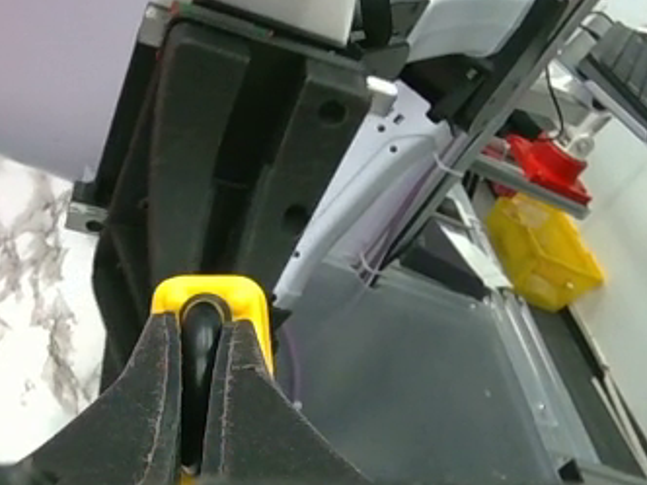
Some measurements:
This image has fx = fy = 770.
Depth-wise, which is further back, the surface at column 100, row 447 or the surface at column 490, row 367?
That would be the surface at column 490, row 367.
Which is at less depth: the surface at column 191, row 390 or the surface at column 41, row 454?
The closer one is the surface at column 41, row 454.
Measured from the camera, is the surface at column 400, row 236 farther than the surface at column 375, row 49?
Yes
